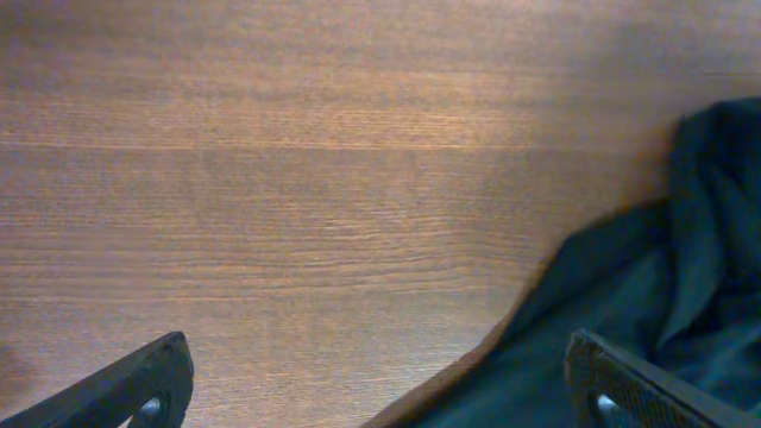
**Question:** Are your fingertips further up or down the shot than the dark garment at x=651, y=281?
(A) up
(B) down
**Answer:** B

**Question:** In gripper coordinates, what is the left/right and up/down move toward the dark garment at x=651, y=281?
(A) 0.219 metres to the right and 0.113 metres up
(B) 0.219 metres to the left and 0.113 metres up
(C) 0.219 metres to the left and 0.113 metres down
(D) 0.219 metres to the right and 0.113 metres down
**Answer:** D

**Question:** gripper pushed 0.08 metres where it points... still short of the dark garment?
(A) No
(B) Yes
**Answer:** B

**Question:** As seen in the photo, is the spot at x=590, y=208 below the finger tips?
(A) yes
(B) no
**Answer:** B

